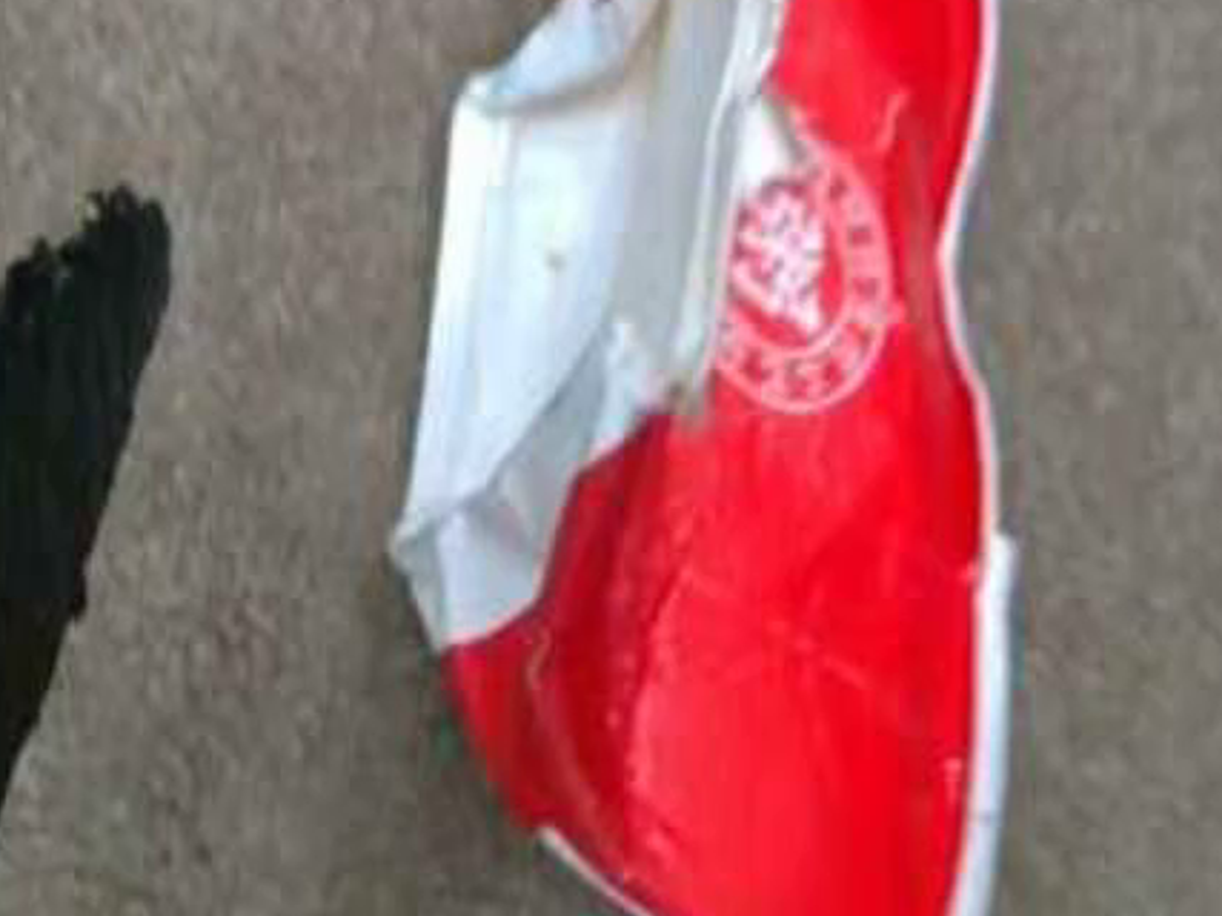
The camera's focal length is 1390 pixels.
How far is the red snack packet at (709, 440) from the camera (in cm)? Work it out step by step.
Real span ~ 9.5 cm
Opposite edges: (415, 428), (993, 452)
Span in the image = sqrt((993 - 415)**2 + (452 - 428)**2) = 578 px
Distance = focal length * real span / span in the image = 1390 * 9.5 / 578 = 22.8 cm
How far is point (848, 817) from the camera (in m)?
0.201
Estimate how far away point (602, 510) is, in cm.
20.3
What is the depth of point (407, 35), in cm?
25.3
